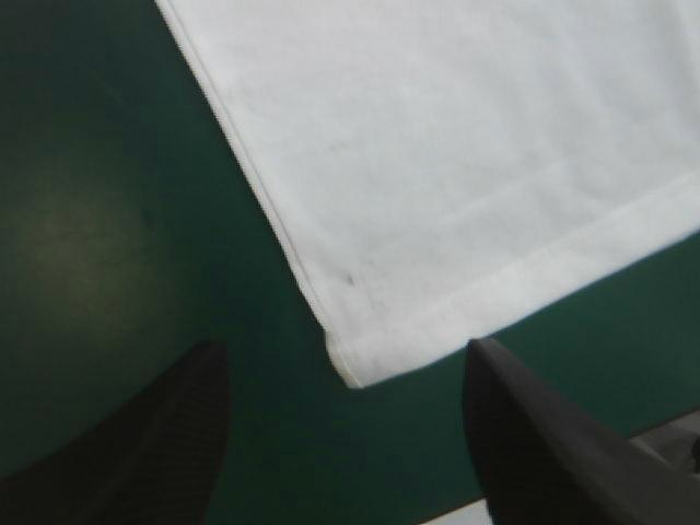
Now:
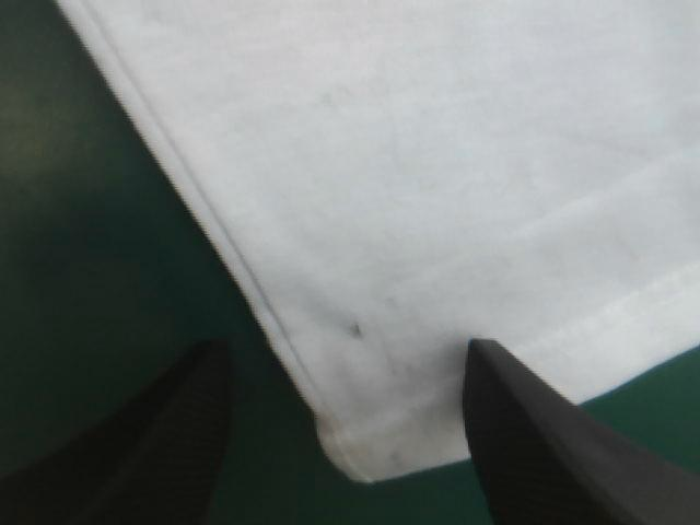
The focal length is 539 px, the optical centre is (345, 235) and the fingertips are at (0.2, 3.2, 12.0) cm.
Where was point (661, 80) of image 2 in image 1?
[513, 135]
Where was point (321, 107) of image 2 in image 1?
[329, 152]
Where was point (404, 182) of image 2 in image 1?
[375, 191]
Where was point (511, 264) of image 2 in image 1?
[440, 239]
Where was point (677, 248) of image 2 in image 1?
[545, 233]
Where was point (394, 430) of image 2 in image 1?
[373, 343]
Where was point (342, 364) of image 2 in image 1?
[341, 300]
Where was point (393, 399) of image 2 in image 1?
[372, 324]
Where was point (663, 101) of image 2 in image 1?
[517, 143]
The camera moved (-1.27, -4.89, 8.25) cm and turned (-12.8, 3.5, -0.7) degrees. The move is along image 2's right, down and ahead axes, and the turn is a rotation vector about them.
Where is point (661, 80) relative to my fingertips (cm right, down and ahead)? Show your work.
In image 1: (513, 135)
Lens distortion: small
With the camera's turn undone = (513, 135) rotated by (12.8, -3.5, 0.7) degrees = (490, 8)
Parallax in x = 490 − 661 = -171 px
Pixels from centre = 490 − 345 = 145 px
Depth = (focal length × move right − pixels from centre × move ahead) / parallax = (539 × (-1.27) − 145 × 8.25) / (-171) = (-684.53 − 1196.25) / (-171) = -1880.78 / (-171) = 11.0 cm
Right of the camera ≈ 6.3 cm
Down from the camera ≈ -3.1 cm
From the fingertips = (right, down, depth) − fingertips = (6.3, -3.1, 11.0) − (0.2, 3.2, 12.0) = (6.1, -6.3, -1.0) cm
Would closing now pinch that exact spot? no
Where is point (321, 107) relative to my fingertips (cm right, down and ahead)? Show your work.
In image 1: (329, 152)
Lens distortion: small
With the camera's turn undone = (329, 152) rotated by (12.8, -3.5, 0.7) degrees = (296, 21)
Parallax in y = 21 − 107 = -86 px
Pixels from centre = 21 − 235 = -214 px
Depth = (focal length × move down − pixels from centre × move ahead) / parallax = (539 × (-4.89) − (-214) × 8.25) / (-86) = (-2635.71 − (-1765.5)) / (-86) = -870.21 / (-86) = 10.1 cm
Right of the camera = (x − centre x) × depth / focal length = (321 − 345) × 10.1 / 539 = -0.4 cm
Down from the camera = (y − centre y) × depth / focal length = (107 − 235) × 10.1 / 539 = -2.4 cm
From the fingertips = (right, down, depth) − fingertips = (-0.4, -2.4, 10.1) − (0.2, 3.2, 12.0) = (-0.6, -5.6, -1.9) cm
Would closing now pinch that exact spot? no
